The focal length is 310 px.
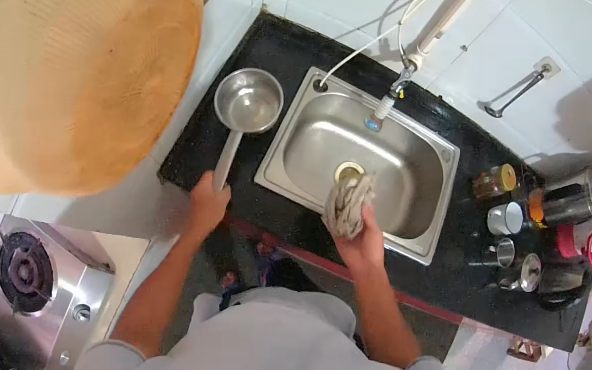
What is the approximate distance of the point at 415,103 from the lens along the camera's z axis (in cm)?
82.4

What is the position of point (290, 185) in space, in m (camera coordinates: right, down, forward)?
(-0.012, 0.000, 0.729)

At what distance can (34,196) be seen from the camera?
258 millimetres

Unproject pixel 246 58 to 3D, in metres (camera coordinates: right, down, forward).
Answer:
(-0.125, -0.336, 0.764)

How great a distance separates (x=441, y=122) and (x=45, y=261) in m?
1.148

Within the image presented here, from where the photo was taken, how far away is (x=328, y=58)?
0.784 meters

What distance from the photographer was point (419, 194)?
0.930 m

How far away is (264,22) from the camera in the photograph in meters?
0.754

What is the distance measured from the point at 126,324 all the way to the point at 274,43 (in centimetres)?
73.3

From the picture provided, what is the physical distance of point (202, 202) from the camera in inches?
21.30

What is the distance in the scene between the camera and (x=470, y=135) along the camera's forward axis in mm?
828

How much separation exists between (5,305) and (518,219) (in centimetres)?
142.4

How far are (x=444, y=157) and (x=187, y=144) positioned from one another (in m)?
0.689

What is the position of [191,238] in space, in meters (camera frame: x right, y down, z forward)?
(-0.178, 0.094, 0.503)

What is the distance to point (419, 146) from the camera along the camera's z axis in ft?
3.008

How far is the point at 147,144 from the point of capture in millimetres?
293
